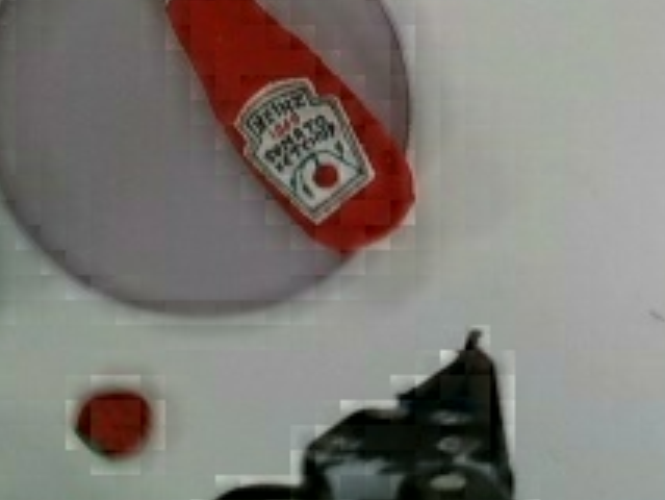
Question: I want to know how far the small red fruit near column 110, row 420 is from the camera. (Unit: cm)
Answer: Close to 57.1 centimetres.

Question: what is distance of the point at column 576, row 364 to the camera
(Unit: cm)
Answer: Roughly 54.5 centimetres from the viewpoint.

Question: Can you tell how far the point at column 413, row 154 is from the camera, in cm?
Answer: I'd say 54.5 centimetres.

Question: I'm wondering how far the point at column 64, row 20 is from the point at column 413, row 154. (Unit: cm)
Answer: approx 20.6 centimetres

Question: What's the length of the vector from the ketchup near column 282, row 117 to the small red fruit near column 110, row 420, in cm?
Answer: About 20.6 centimetres apart.

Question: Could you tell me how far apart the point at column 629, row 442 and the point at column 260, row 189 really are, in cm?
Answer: About 25.6 centimetres.

